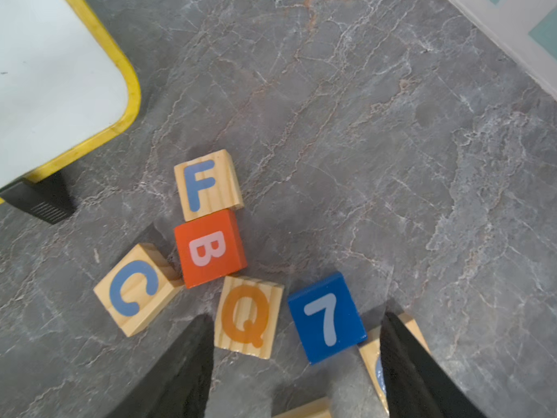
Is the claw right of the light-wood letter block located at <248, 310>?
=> yes
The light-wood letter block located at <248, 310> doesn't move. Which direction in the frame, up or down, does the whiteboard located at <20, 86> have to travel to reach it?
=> down
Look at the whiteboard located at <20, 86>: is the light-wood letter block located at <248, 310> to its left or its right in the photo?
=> right
